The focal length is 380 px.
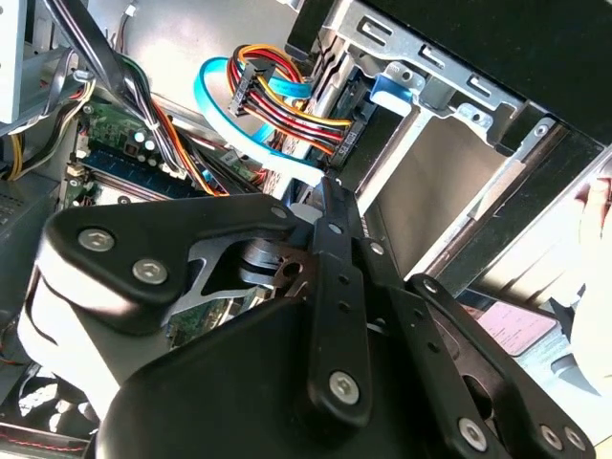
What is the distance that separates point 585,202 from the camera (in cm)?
35.6

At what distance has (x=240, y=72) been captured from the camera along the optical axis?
0.158 metres

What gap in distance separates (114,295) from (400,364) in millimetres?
60

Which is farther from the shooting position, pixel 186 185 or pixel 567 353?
pixel 567 353

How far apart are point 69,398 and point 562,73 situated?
409 millimetres

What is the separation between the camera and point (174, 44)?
0.941ft

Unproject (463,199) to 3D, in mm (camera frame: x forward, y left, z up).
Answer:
(211, -89, 16)

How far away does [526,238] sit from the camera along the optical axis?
15.32 inches

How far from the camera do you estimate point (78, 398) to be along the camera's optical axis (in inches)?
12.93

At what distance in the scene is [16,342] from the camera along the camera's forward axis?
13.99 inches

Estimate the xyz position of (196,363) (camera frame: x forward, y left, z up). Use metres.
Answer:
(0.065, 0.019, -0.024)

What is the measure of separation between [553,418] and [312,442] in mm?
59

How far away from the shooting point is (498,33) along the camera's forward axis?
0.410 feet

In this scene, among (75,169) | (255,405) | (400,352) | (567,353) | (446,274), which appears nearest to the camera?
(255,405)

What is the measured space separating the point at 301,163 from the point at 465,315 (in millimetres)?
93

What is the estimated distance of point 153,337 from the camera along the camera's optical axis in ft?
0.245

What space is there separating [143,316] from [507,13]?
5.47 inches

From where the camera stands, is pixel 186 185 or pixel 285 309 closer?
pixel 285 309

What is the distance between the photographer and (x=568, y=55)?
129 mm

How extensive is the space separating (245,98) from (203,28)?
0.162 meters

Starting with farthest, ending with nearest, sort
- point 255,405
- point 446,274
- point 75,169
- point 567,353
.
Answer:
1. point 567,353
2. point 75,169
3. point 446,274
4. point 255,405

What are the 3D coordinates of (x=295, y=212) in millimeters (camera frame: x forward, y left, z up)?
(133, 3, 5)

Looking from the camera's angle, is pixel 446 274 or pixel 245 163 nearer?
pixel 446 274
